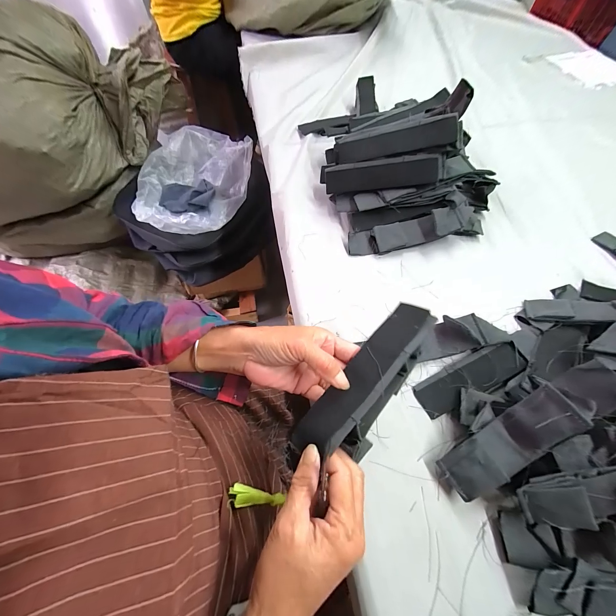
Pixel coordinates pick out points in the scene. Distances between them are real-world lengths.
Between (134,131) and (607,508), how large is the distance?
135.8 centimetres

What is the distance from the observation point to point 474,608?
0.258 m

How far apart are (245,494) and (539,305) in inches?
19.10

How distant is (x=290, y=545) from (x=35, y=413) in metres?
0.174

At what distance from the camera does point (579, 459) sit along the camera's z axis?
256 mm

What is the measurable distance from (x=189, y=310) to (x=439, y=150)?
17.85 inches

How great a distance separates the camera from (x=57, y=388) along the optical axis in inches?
5.75

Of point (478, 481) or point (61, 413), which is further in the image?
point (478, 481)

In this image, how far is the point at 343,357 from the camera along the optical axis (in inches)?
11.06

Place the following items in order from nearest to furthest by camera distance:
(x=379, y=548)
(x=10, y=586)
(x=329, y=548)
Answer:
(x=10, y=586) < (x=329, y=548) < (x=379, y=548)

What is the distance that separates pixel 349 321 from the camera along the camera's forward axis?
0.418 metres

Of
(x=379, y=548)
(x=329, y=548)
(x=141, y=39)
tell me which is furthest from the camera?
(x=141, y=39)

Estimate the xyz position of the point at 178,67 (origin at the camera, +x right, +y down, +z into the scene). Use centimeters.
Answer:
(-55.7, -103.5, 115.7)

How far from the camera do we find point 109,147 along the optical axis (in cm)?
89.6

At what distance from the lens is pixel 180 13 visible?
0.987m

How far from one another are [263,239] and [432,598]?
0.859 m

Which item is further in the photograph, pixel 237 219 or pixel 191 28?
pixel 191 28

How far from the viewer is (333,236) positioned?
48.7 centimetres

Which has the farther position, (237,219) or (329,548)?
(237,219)

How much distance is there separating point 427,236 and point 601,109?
87.6 centimetres

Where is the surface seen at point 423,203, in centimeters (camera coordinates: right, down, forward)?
(20.3, -18.4, 47.3)

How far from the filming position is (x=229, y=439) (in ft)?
1.029

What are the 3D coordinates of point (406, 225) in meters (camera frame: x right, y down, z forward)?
(0.174, -0.147, 0.475)
